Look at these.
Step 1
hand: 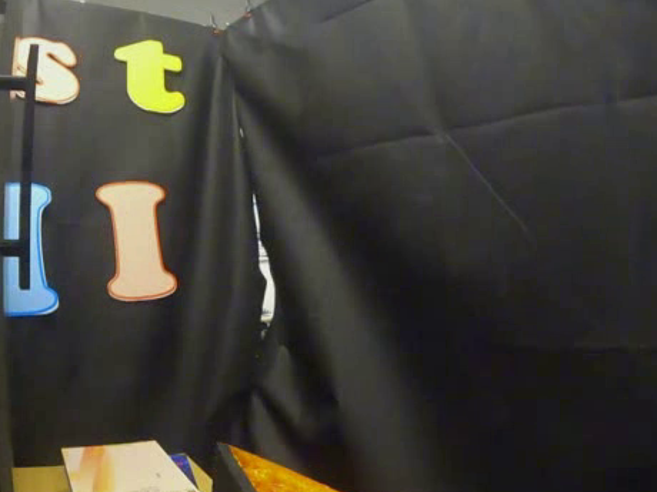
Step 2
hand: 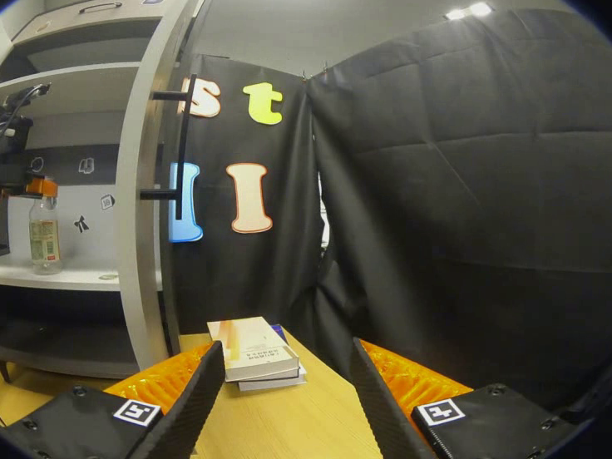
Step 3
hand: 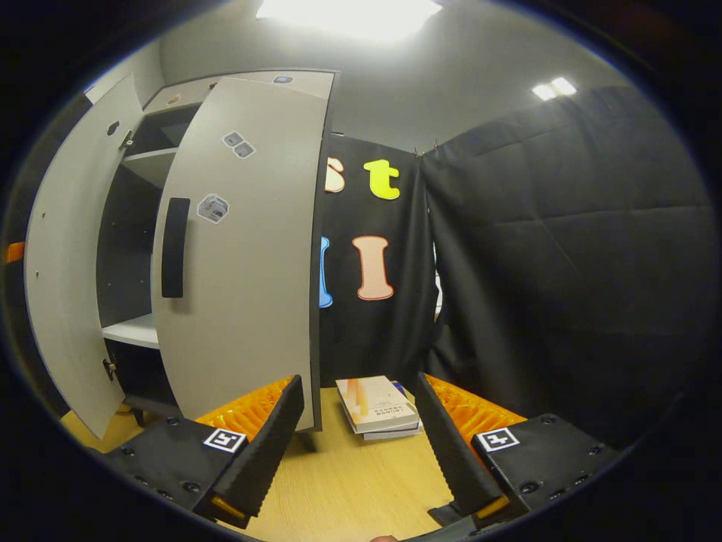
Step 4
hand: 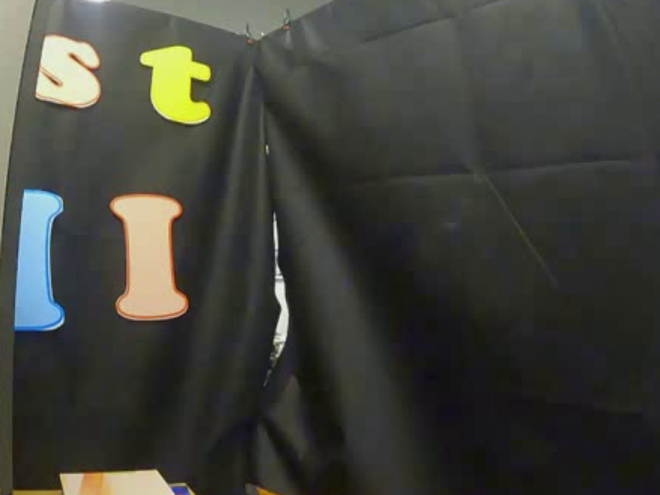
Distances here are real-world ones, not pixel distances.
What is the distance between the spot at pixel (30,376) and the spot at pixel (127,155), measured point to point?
About 558 millimeters.
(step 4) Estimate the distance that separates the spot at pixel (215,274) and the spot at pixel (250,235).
About 141 millimeters.
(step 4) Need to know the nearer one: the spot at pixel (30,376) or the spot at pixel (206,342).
The spot at pixel (30,376).
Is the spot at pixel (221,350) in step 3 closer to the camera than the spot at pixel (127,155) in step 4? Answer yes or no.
Yes.
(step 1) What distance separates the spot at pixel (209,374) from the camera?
About 1000 millimeters.
